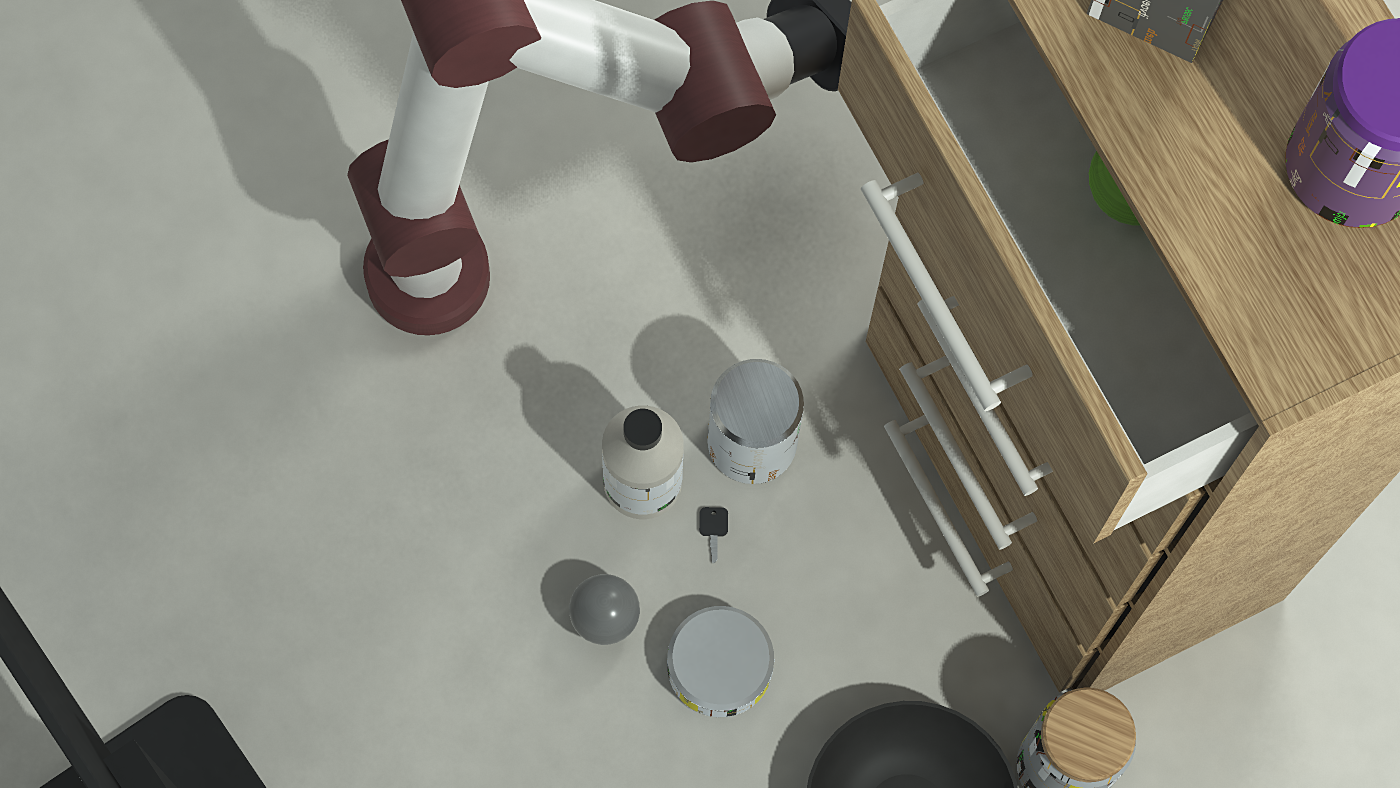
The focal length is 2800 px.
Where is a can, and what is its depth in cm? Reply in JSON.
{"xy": [720, 661], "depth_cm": 222.3}
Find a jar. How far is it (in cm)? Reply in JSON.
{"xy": [1078, 742], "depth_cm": 210.2}
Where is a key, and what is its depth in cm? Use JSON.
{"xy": [713, 526], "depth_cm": 228.9}
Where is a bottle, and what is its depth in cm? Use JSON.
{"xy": [642, 462], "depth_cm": 218.1}
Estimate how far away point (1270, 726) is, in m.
2.250
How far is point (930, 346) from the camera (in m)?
2.138
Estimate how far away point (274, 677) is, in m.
2.247
